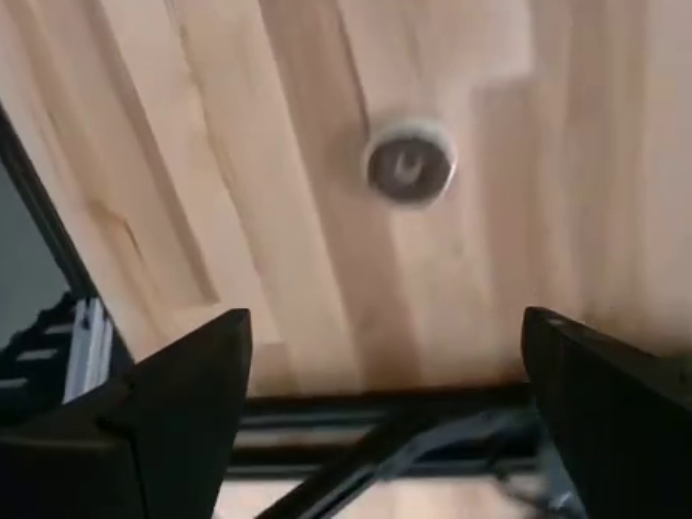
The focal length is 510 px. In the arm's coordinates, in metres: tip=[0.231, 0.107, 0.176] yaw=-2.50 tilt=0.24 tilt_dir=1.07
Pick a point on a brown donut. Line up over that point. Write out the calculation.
Brown donut: pixel (409, 166)
Spot straight below the gripper: (441, 126)
Gap right in the picture ≈ -0.014 m
Gap up in the picture ≈ -0.019 m
Picture right, in the arm's axes = (cos(yaw), sin(yaw)) = (cos(-2.50), sin(-2.50)) = (-0.801, -0.598)
Picture up, in the arm's axes = (-sin(yaw), cos(yaw)) = (0.598, -0.801)
Move = gap right × picture right + gap up × picture up = -0.014 × (-0.801, -0.598) + (-0.019) × (0.598, -0.801) = (0.000, 0.024) m
Target = tip + move = (0.231, 0.107) + (0.000, 0.024) = (0.231, 0.131) m
Length of the move = √(0.000² + 0.024²) = 0.024 m
Lined up to begin with (within 0.02 m)? 0.024 ≥ 0.02, so no
